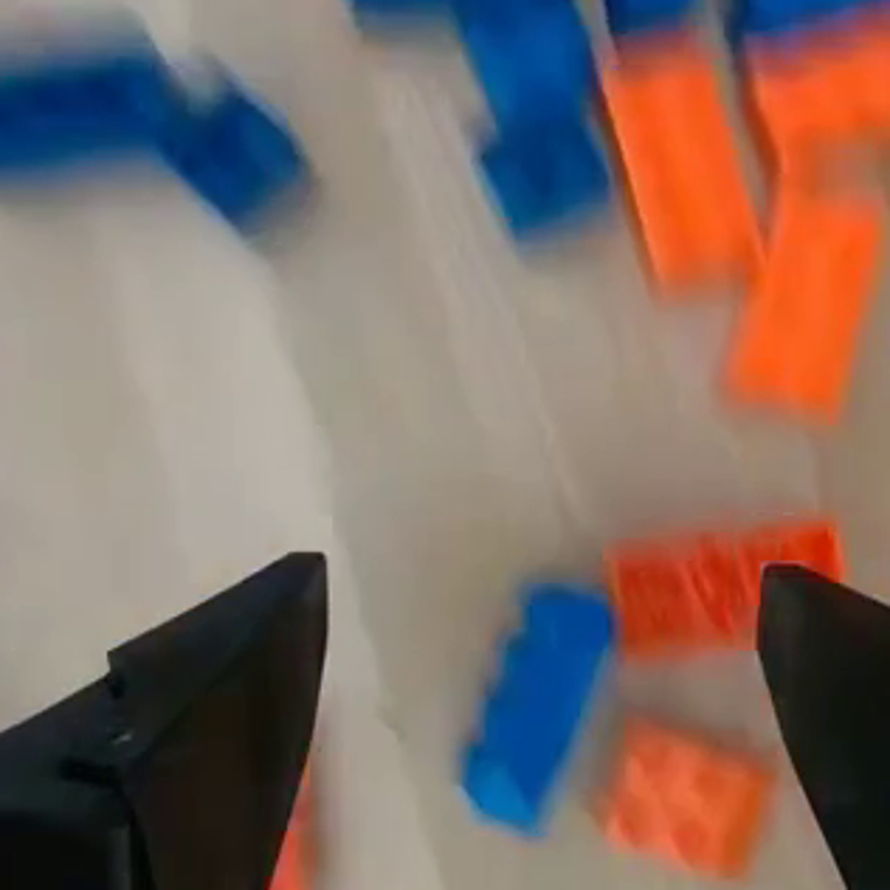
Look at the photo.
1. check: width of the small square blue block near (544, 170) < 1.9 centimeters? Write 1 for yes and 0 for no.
0
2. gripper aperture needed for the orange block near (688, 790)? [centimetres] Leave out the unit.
4.1
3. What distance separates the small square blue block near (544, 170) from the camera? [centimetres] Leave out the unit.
26.0
